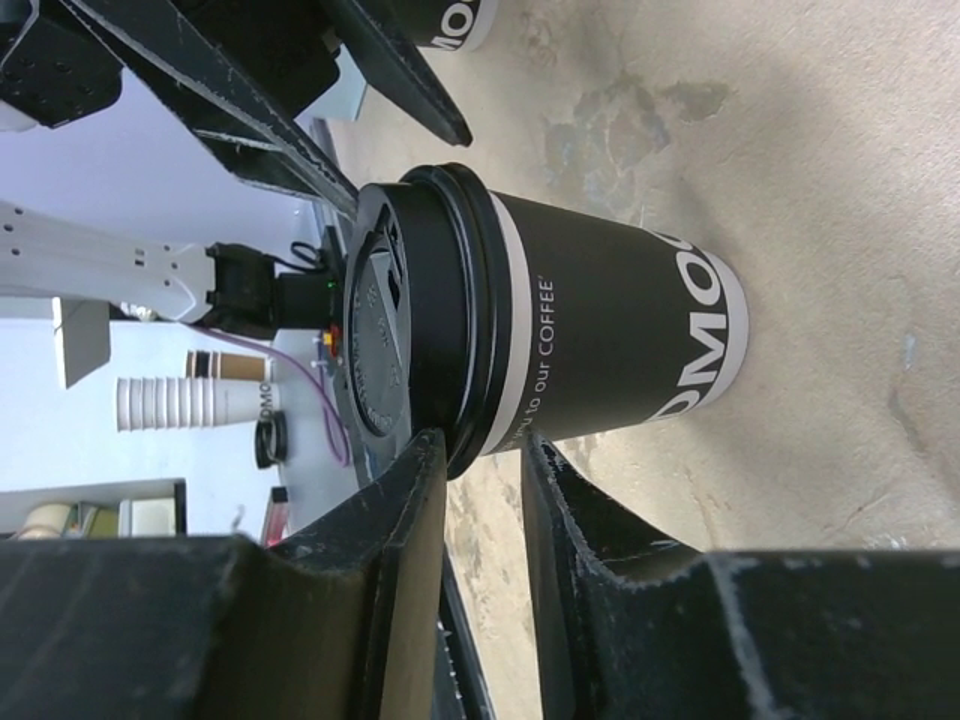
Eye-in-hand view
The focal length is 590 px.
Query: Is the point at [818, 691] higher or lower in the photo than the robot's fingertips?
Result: lower
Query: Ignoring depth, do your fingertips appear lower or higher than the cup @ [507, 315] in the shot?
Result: lower
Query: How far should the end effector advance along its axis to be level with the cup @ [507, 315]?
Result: 1.6cm
